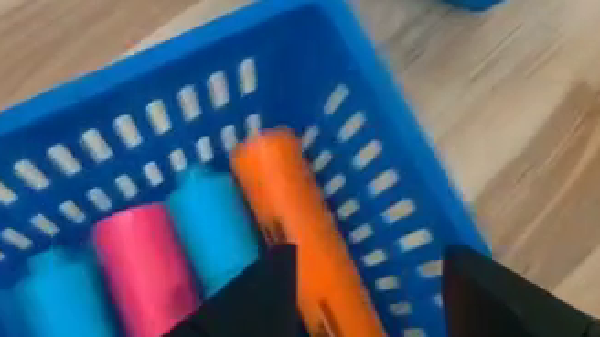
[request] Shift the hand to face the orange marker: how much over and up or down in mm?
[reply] 9 millimeters left, 15 millimeters down.
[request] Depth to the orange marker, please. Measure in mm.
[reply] About 129 millimeters.
